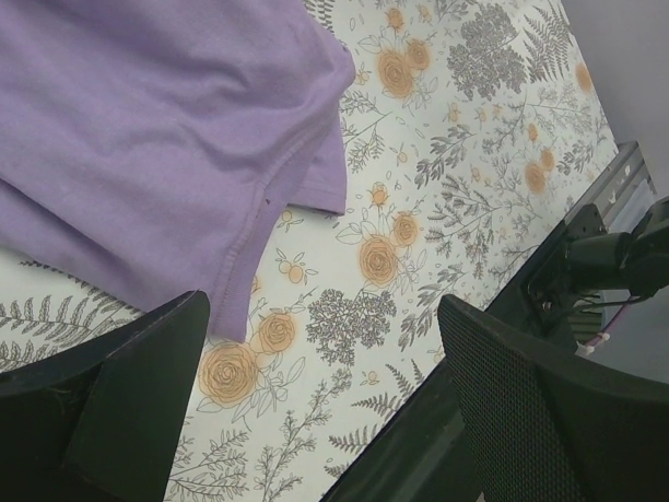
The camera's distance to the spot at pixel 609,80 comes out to 63.0 cm.
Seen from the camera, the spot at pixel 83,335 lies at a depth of 22.6 cm.
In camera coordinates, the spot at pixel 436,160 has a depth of 40.3 cm.
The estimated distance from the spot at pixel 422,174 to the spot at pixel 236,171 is 19.3 cm.
